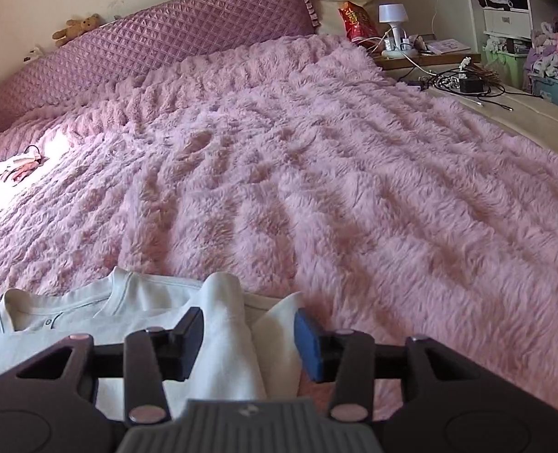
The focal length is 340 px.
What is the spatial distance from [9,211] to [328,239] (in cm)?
85.0

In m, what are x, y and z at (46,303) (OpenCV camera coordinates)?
(-0.257, 0.086, 0.312)

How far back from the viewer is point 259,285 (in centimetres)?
27.5

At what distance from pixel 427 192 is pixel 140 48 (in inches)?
64.50

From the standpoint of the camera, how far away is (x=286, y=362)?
198 mm

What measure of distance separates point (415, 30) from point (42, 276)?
2.180m

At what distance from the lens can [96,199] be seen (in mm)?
576

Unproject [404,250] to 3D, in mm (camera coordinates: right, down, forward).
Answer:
(101, 19, 262)

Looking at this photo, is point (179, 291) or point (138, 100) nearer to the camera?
point (179, 291)

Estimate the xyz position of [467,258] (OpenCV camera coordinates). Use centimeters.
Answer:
(14.7, 2.4, 23.9)

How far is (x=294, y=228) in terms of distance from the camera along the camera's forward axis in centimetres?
33.4

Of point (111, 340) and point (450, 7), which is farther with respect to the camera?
point (450, 7)

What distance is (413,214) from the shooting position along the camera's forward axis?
0.305m

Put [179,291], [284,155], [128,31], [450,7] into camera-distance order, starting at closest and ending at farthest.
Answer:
1. [179,291]
2. [284,155]
3. [128,31]
4. [450,7]

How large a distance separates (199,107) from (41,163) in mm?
686

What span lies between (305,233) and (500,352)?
0.200m

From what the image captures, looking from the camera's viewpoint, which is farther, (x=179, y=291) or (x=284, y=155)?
(x=284, y=155)

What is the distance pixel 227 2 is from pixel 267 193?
1.446 meters

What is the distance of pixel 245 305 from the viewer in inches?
10.06

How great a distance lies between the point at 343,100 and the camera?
0.712 meters

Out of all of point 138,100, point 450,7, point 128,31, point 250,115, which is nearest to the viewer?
point 250,115

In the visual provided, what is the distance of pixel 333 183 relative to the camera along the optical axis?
393 millimetres

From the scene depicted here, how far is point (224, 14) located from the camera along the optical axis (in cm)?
141.6
